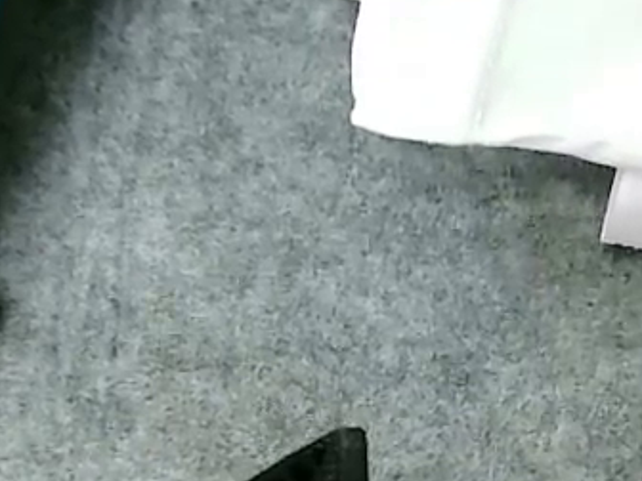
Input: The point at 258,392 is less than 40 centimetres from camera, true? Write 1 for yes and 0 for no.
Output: 1
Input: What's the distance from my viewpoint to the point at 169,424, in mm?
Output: Approx. 183 millimetres.
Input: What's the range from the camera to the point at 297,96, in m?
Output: Approx. 0.165 metres.
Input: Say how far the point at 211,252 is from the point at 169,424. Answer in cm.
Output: Approx. 3.9 centimetres.
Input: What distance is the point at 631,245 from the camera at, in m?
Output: Approx. 0.155 metres.
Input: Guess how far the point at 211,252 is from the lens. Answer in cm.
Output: Approx. 17.4 centimetres.
